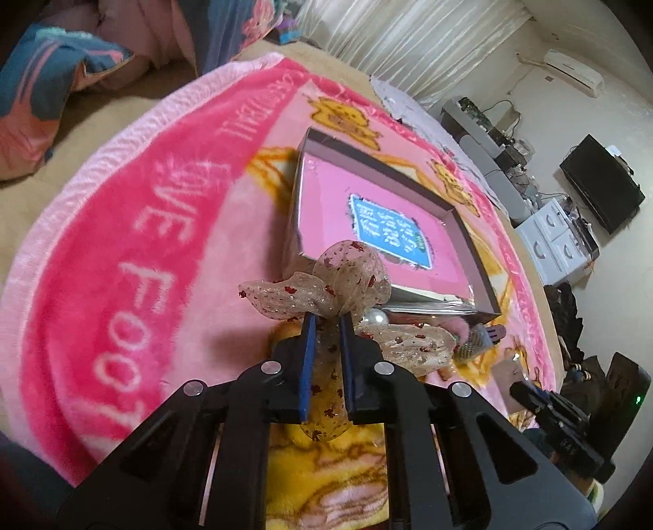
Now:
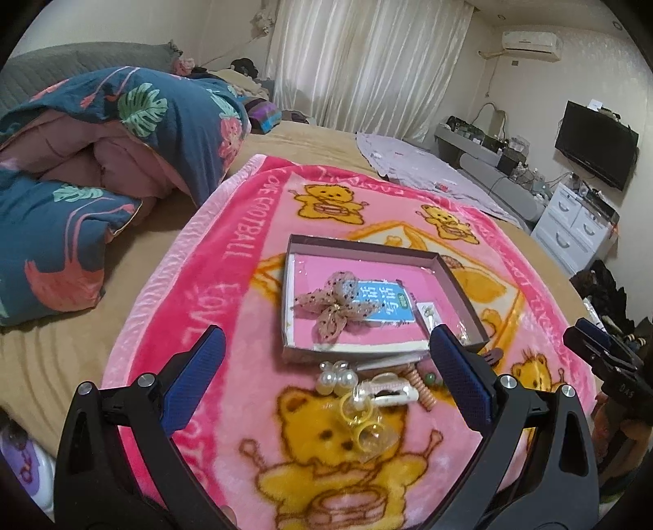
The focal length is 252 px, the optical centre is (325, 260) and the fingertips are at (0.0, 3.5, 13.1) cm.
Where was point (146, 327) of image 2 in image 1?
[87, 198]
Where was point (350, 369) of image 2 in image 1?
[377, 306]
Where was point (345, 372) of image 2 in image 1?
[374, 310]
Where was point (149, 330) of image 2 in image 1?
[90, 203]
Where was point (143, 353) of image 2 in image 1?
[73, 236]
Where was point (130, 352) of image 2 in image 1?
[54, 232]
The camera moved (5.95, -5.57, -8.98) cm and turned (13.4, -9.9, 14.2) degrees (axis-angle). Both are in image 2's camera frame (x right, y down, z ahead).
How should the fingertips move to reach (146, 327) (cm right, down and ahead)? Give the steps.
In image 1: (87, 198)
Lens distortion: too large to triangulate
Depth by eye ≈ 25.3 cm
Right of the camera ≈ -22.8 cm
Down from the camera ≈ 8.6 cm
From the fingertips = (right, down, depth) − fingertips = (-22.8, 8.6, 25.3) − (0.0, 3.5, 13.1) = (-22.8, 5.1, 12.2) cm
Is that point where the fingertips would close? no
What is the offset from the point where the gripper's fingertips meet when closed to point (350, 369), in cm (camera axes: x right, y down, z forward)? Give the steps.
In image 1: (377, 306)
Lens distortion: small
Without the rotation = (377, 306) rotated by (-13.4, 9.9, -14.2) degrees = (449, 353)
Shift in x = 449 − 350 = 99 px
Pixels from centre = 449 − 325 = 124 px
Depth = (focal length × move right − pixels from centre × move ahead) ÷ shift = (252 × 5.95 − 124 × (-8.98)) ÷ 99 = (1499.4 − (-1113.52)) ÷ 99 = 2612.92 ÷ 99 = 26.4 cm
Right of the camera ≈ 2.8 cm
Down from the camera ≈ 12.4 cm
From the fingertips = (right, down, depth) − fingertips = (2.8, 12.4, 26.4) − (0.0, 3.5, 13.1) = (2.8, 8.9, 13.3) cm
Is that point where the fingertips would close? no
